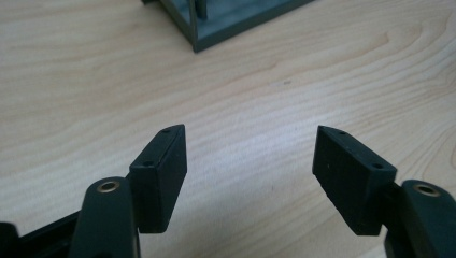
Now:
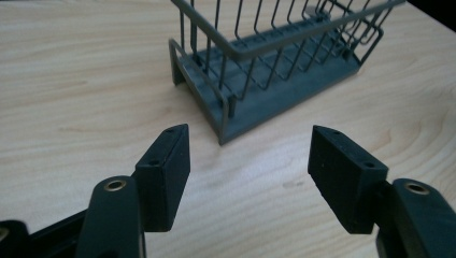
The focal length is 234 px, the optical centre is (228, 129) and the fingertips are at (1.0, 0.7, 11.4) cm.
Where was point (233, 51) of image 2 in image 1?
out of view
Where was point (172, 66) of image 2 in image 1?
out of view
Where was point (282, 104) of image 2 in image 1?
[262, 7]
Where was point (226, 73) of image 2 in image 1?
out of view
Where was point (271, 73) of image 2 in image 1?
out of view
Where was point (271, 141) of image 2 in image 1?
[253, 47]
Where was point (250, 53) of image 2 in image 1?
out of view
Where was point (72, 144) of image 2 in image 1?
[26, 60]
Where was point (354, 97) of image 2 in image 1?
[345, 6]
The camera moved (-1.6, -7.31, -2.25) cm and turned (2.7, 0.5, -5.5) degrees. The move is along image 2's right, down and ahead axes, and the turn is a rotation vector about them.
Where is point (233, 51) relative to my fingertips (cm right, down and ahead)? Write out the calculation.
Match in image 1: out of view, so can't triangulate
Depth by eye ≈ 14.5 cm
Right of the camera = (x − centre x) × depth ÷ focal length = (233 − 228) × 14.5 ÷ 234 = 0.3 cm
Down from the camera = (y − centre y) × depth ÷ focal length = (51 − 129) × 14.5 ÷ 234 = -4.8 cm
From the fingertips = (right, down, depth) − fingertips = (0.3, -4.8, 14.5) − (1.0, 0.7, 11.4) = (-0.7, -5.5, 3.1) cm
Between the fingers? no
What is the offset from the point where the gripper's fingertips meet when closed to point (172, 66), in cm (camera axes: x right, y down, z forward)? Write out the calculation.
Match in image 1: out of view, so can't triangulate
Depth by eye ≈ 24.2 cm
Right of the camera = (x − centre x) × depth ÷ focal length = (172 − 228) × 24.2 ÷ 234 = -5.8 cm
Down from the camera = (y − centre y) × depth ÷ focal length = (66 − 129) × 24.2 ÷ 234 = -6.5 cm
From the fingertips = (right, down, depth) − fingertips = (-5.8, -6.5, 24.2) − (1.0, 0.7, 11.4) = (-6.8, -7.2, 12.8) cm
Between the fingers? no
